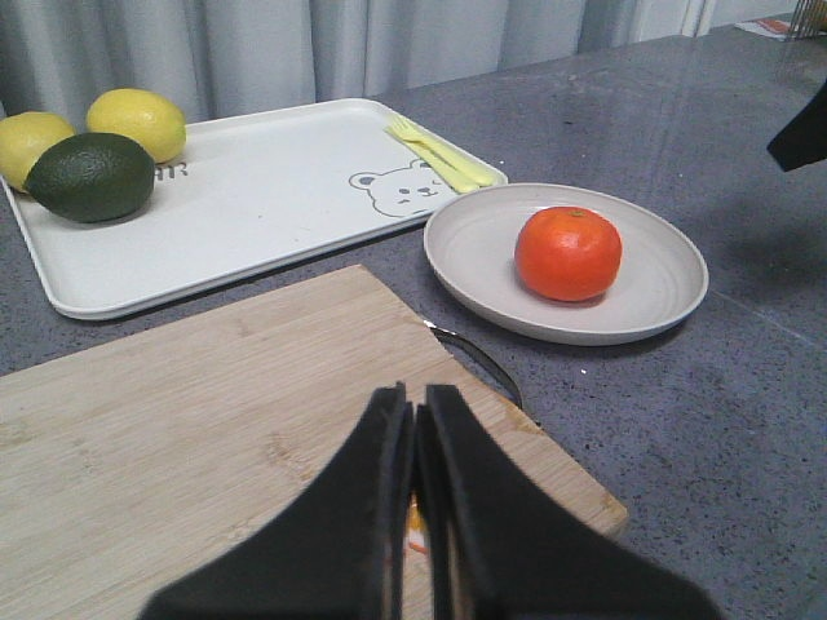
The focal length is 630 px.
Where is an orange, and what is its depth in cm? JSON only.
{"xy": [570, 248], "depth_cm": 40.9}
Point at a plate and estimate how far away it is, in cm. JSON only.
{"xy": [662, 283], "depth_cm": 46.4}
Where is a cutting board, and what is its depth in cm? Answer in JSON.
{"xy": [157, 444], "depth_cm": 31.0}
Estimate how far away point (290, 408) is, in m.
0.333
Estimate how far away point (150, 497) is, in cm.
28.6
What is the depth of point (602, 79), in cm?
89.5
